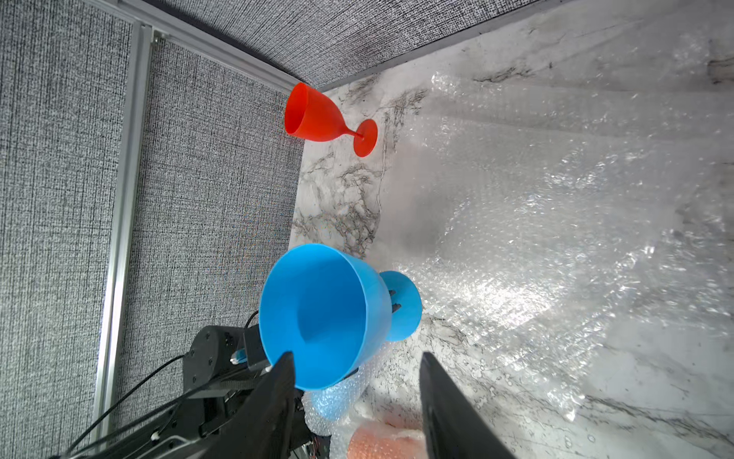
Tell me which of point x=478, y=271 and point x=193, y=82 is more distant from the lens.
That's point x=193, y=82.
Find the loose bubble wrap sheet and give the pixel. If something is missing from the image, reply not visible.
x=555, y=238
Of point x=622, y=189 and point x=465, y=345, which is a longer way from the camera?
Point x=465, y=345 is deeper.
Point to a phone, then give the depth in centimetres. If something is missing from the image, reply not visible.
not visible
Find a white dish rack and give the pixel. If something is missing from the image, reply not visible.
not visible
